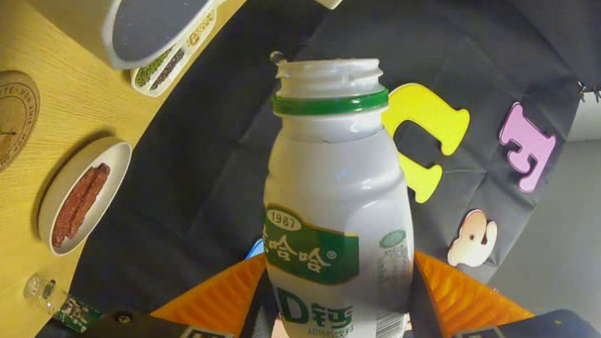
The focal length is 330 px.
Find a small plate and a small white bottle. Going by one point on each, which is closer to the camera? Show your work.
Small plate: at (107, 151), depth ≈ 28.9 cm
Small white bottle: at (336, 198), depth ≈ 8.7 cm
Comparison: 8.7 < 28.9
Answer: small white bottle
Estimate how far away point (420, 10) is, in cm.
72.7
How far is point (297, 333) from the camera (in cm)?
10.4
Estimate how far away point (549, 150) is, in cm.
89.8
